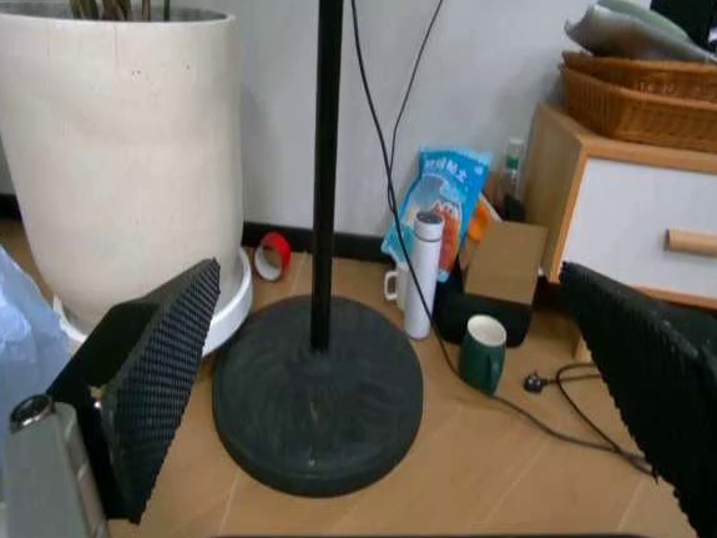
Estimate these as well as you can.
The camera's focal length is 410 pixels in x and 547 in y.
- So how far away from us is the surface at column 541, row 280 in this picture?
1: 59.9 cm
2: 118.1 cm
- 2
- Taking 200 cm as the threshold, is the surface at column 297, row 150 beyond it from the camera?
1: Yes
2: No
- 2
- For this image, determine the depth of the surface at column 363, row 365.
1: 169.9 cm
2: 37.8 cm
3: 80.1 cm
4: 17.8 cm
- 3
